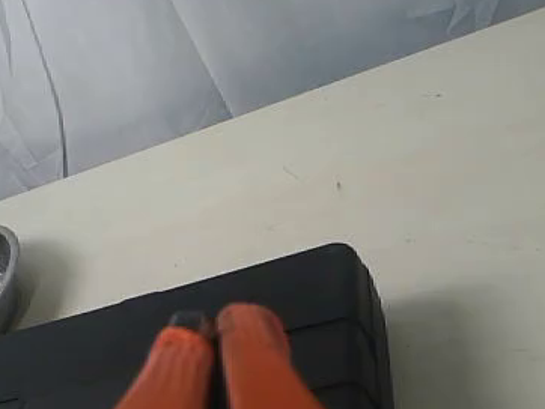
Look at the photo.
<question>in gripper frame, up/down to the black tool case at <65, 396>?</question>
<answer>Down 17 cm</answer>
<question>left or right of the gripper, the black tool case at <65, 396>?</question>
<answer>Left</answer>
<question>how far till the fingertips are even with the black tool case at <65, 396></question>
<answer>22 cm</answer>
